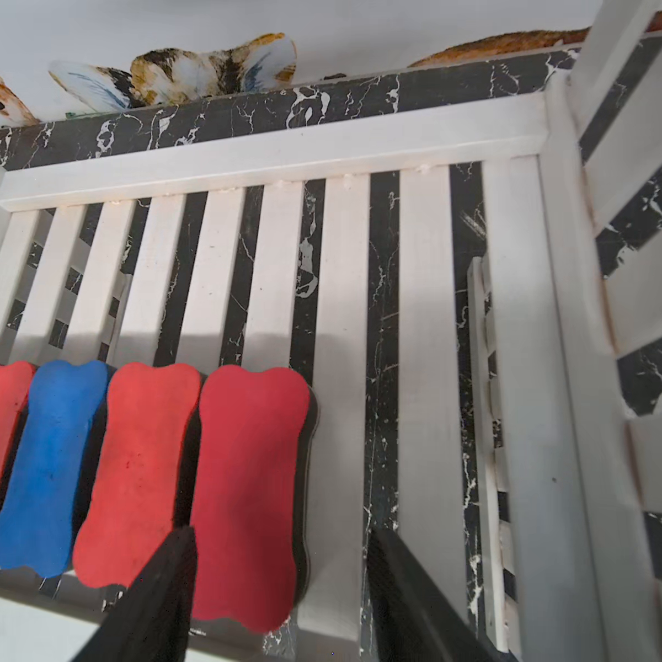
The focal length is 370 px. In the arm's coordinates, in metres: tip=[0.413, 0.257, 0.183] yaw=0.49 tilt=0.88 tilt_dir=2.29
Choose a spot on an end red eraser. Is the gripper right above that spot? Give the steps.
End red eraser: pixel (249, 486)
Spot straight below the gripper: (297, 541)
Error right in the image ≈ -0.014 m
Error up in the image ≈ 0.013 m
Image right, in the arm's axes = (cos(yaw), sin(yaw)) = (cos(0.49), sin(0.49)) = (0.882, 0.471)
Image up, in the arm's axes = (-sin(yaw), cos(yaw)) = (-0.471, 0.882)
Move = error right × image right + error up × image up = -0.014 × (0.882, 0.471) + 0.013 × (-0.471, 0.882) = (-0.018, 0.005) m
Goal = tip + move = (0.413, 0.257) + (-0.018, 0.005) = (0.395, 0.262) m
Distance to move = √((-0.018)² + 0.005²) = 0.019 m
Lined up (within 0.02 m)? 0.019 < 0.02, so yes
